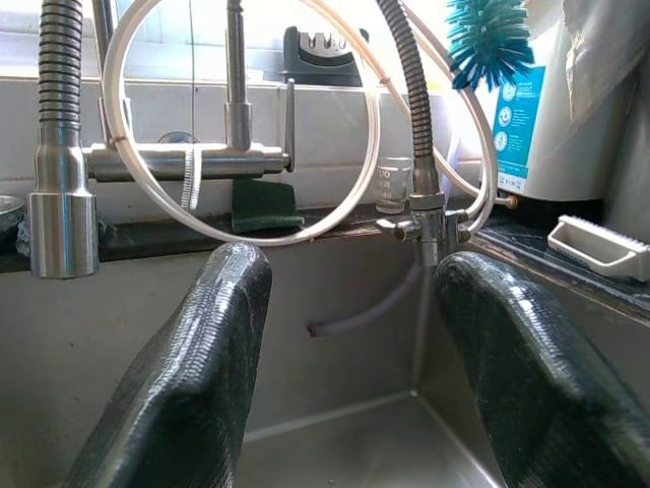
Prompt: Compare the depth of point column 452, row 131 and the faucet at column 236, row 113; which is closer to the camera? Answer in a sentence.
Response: The faucet at column 236, row 113 is closer to the camera.

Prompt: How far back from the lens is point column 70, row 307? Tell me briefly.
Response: Approximately 330 millimeters.

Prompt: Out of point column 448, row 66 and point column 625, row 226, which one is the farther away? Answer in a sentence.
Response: Point column 625, row 226, it's more distant.

